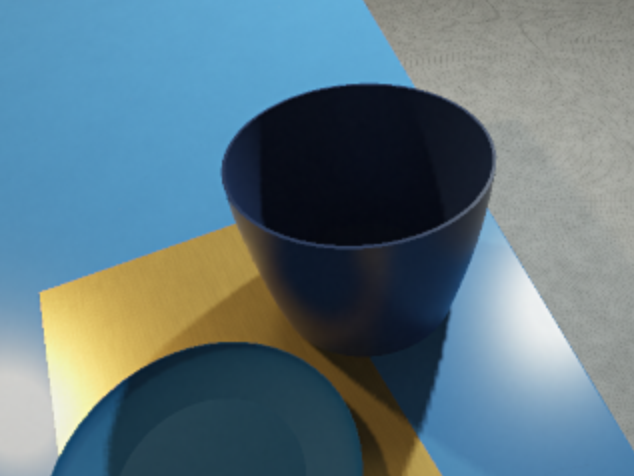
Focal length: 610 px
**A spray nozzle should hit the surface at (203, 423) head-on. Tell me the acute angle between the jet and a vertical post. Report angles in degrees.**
0°

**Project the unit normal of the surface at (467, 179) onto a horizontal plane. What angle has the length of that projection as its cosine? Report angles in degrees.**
8°

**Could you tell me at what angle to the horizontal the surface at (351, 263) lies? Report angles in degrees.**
87°

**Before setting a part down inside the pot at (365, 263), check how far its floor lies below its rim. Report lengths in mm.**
134 mm

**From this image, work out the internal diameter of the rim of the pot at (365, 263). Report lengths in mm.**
184 mm

